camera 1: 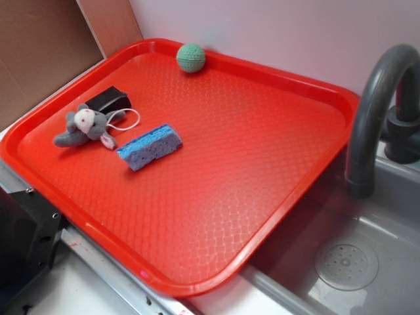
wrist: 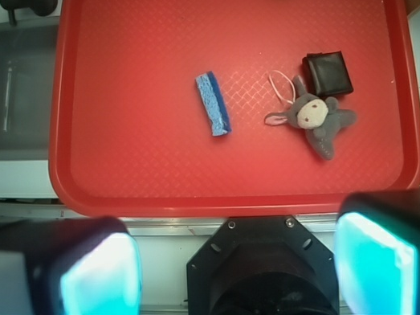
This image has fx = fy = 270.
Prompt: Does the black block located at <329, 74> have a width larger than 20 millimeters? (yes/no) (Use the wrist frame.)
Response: yes

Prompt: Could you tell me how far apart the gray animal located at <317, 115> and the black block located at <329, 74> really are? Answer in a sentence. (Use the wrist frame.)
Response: As the crow flies, the gray animal located at <317, 115> to the black block located at <329, 74> is 50 millimeters.

